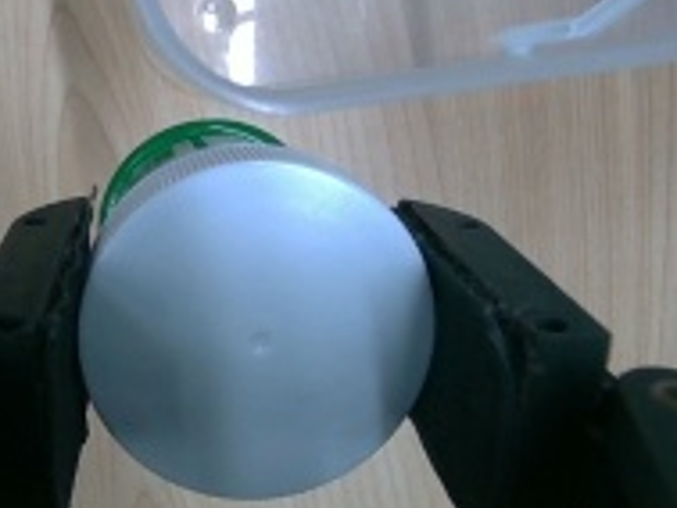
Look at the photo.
Tell me the distance from the viewpoint to the spot at pixel <359, 287>. Measure in inches. Answer: About 3.5in
Please tell me the depth of the spot at pixel <603, 270> as seen from the camera. Measure in inches. Answer: About 12.6in
The small cylindrical container at <252, 327>: more than 2in from the lens or not? Answer "NOT_FOUND" if you can't see it. Answer: Yes
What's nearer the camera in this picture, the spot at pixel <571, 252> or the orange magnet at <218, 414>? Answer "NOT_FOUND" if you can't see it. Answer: NOT_FOUND
